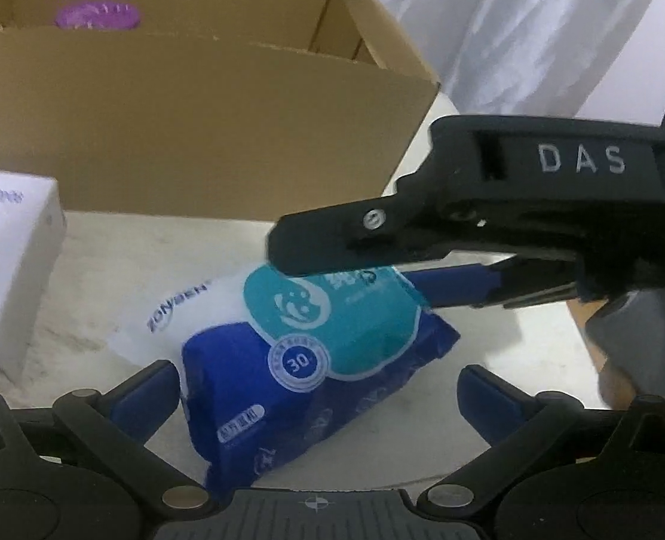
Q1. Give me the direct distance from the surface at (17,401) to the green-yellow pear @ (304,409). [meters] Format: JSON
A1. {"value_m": null}

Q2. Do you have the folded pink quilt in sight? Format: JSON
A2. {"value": false}

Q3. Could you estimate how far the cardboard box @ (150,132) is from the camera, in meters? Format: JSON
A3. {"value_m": 0.236}

